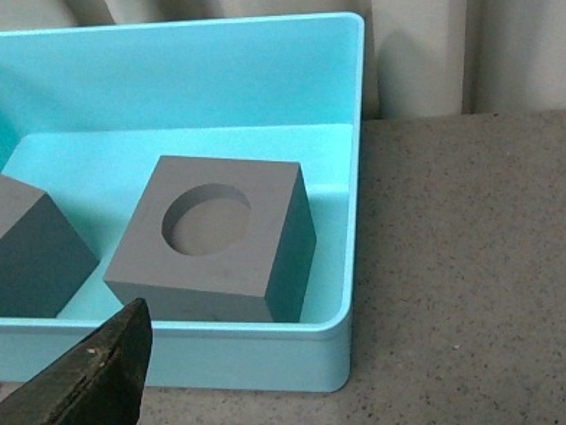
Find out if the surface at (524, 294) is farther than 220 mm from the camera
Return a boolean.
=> True
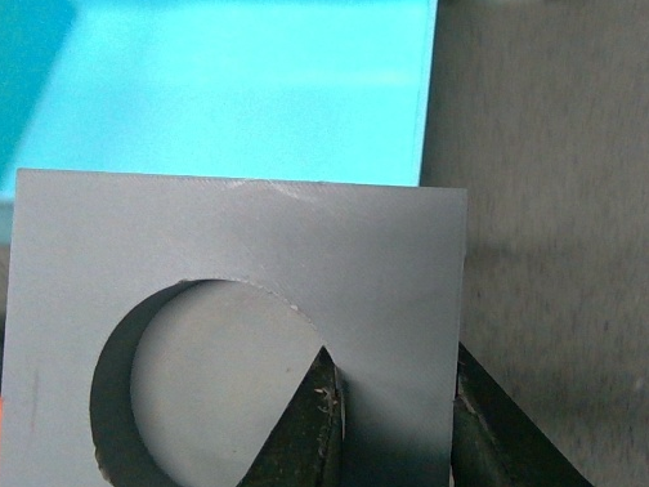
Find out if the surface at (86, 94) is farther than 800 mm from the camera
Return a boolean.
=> False
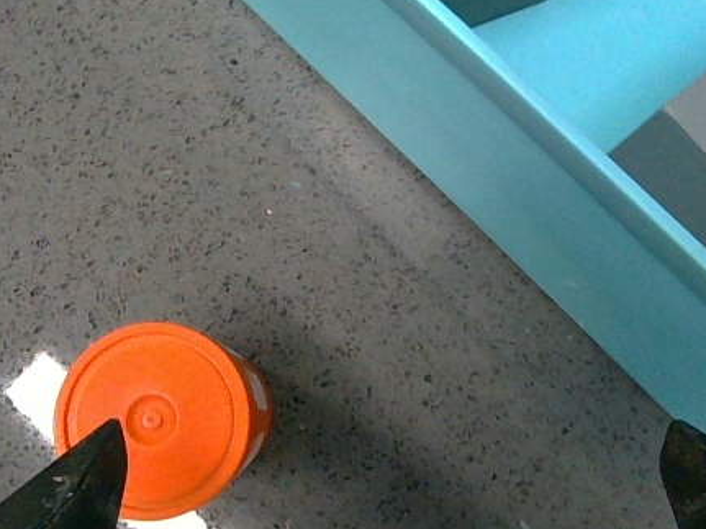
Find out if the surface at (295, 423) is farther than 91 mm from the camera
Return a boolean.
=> True
